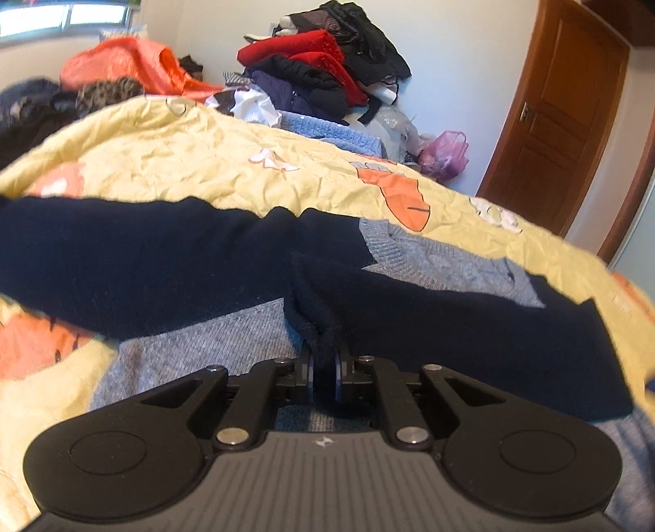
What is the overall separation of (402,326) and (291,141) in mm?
366

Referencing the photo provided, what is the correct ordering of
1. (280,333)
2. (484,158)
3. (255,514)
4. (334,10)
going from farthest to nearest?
1. (484,158)
2. (334,10)
3. (280,333)
4. (255,514)

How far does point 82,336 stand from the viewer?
11.9 cm

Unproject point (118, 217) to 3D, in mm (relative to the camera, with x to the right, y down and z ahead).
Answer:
(-159, -43, 197)

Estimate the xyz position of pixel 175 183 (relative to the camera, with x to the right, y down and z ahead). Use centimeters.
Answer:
(-13.9, -8.3, 25.6)

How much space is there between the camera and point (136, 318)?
13.8 cm

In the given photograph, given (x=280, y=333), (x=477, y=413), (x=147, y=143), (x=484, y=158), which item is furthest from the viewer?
(x=484, y=158)

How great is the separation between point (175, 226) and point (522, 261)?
1.236 feet

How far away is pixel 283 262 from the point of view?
0.207 m

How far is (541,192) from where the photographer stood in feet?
6.160

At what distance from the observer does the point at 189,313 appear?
0.152 m

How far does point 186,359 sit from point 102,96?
0.546m

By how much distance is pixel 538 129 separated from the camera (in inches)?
64.35

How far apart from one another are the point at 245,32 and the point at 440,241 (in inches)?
94.61

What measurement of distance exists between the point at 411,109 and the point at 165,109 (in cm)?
192.1

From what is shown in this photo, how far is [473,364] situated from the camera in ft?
0.530

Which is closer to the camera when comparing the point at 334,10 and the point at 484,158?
the point at 334,10

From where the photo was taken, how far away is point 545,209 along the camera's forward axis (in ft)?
6.351

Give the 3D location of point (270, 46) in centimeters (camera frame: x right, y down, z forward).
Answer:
(-26.8, -114.0, 122.7)

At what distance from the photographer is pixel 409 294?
0.195 meters

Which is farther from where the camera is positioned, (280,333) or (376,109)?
(376,109)

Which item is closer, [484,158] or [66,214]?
[66,214]

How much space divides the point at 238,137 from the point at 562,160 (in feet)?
7.962
